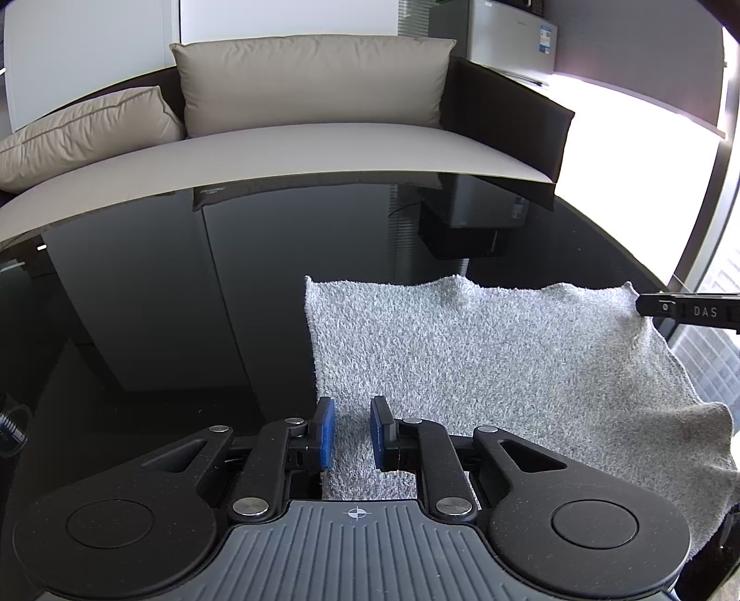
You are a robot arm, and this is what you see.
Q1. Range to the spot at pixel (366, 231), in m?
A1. Depth: 0.334 m.

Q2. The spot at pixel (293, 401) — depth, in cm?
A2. The camera is 18.7 cm from the spot at pixel (293, 401).

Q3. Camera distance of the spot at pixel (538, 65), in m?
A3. Close to 1.077 m.

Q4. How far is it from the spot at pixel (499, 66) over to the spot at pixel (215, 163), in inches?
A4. Estimated: 50.2 in.

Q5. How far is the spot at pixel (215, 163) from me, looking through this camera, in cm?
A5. Estimated at 64.3 cm.

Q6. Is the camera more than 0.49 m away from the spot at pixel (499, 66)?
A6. Yes

